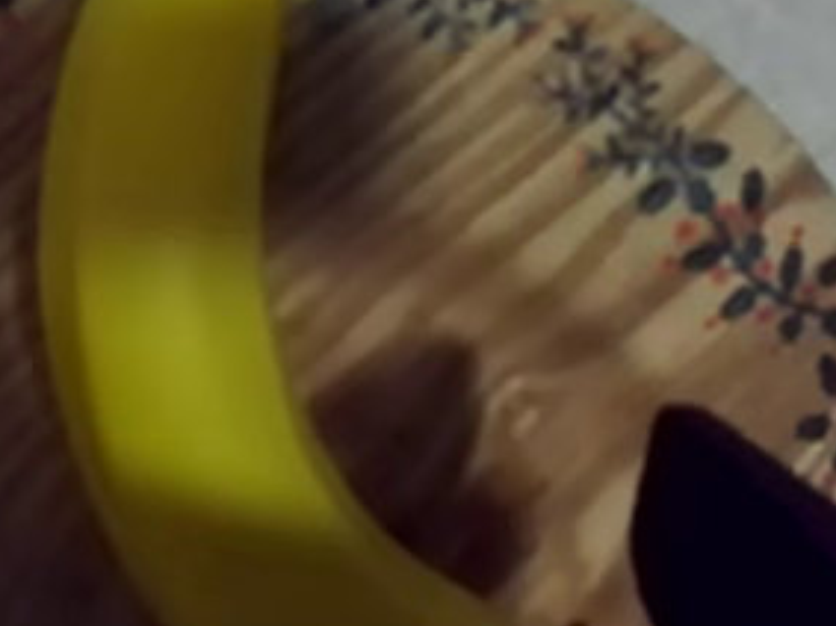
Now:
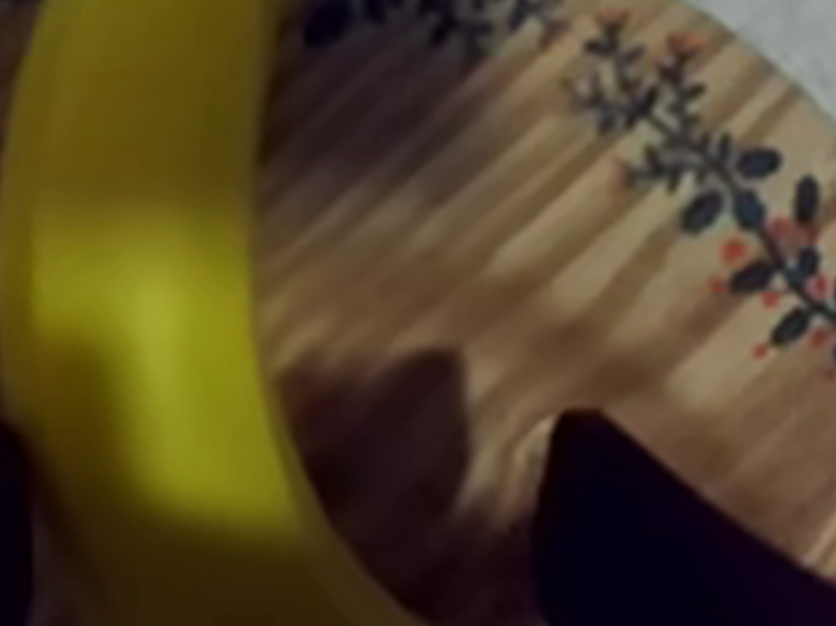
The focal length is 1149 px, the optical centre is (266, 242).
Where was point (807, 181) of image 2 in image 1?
[754, 173]
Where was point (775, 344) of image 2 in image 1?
[723, 318]
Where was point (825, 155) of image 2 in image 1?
[771, 150]
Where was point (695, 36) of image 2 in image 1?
[652, 40]
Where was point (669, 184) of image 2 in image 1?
[627, 169]
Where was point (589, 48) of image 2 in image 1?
[557, 46]
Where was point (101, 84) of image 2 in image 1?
[140, 49]
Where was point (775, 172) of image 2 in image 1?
[724, 163]
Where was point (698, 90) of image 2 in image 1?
[654, 87]
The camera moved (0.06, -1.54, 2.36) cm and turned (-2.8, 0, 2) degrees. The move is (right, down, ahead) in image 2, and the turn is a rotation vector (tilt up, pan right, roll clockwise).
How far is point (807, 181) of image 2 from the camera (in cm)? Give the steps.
Match in image 1: (754, 173)
Lens distortion: too large to triangulate
Depth ≈ 16.9 cm
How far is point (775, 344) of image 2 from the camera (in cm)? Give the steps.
Match in image 1: (723, 318)
Lens distortion: too large to triangulate
Depth ≈ 17.3 cm
